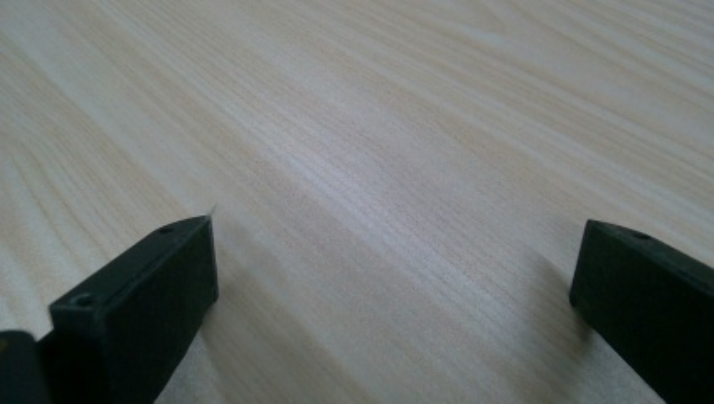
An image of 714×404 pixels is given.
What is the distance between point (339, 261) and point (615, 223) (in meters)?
0.082

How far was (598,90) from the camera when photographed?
0.130 metres

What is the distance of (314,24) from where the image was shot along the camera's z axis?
146mm

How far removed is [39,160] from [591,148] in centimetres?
17.9

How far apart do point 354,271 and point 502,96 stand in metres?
0.082

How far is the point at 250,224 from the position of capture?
0.349ft

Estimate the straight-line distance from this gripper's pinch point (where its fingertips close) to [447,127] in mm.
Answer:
39

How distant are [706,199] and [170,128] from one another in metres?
0.170

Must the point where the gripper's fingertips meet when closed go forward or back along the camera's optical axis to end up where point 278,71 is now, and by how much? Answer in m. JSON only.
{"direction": "forward", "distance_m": 0.021}

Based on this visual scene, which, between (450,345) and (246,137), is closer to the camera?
(450,345)

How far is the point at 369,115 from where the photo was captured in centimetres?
12.4

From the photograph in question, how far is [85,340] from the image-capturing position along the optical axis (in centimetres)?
4.9

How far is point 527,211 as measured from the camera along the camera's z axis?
4.26 inches

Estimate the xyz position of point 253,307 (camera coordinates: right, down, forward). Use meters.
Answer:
(-0.027, 0.028, 0.096)

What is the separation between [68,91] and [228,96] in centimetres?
5.8

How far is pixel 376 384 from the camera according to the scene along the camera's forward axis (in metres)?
0.087

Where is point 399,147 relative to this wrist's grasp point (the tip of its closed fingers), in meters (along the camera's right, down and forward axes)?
(0.005, -0.024, 0.006)

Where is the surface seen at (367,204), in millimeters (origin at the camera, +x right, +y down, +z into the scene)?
(3, 1, 109)

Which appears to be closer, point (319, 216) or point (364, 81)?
point (319, 216)

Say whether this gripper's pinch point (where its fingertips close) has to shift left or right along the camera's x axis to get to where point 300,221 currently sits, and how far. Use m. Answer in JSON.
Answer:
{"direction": "left", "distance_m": 0.025}

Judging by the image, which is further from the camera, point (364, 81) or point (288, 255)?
point (364, 81)

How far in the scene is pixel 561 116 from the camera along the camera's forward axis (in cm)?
12.4

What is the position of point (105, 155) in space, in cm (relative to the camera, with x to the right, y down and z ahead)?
(-8.1, -1.5, 11.8)

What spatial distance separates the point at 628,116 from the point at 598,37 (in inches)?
1.56

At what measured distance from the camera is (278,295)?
0.097 m
